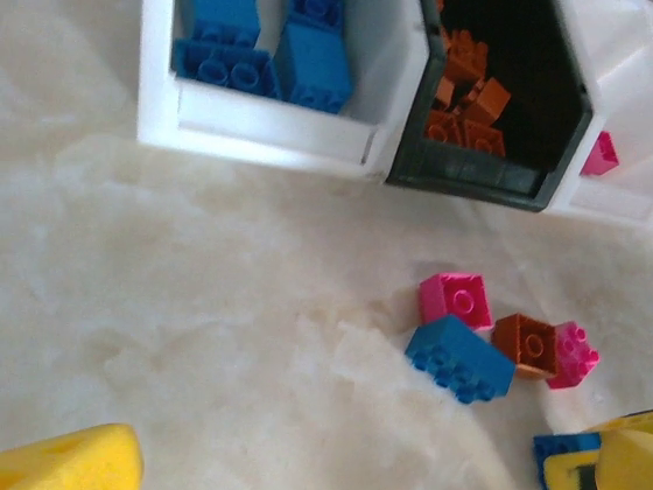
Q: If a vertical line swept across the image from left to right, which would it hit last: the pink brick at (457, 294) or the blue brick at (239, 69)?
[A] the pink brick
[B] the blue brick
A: [A]
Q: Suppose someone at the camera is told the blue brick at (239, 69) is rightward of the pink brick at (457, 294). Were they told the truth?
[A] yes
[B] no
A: [B]
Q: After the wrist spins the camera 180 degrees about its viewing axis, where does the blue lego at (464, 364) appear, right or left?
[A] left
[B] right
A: [A]
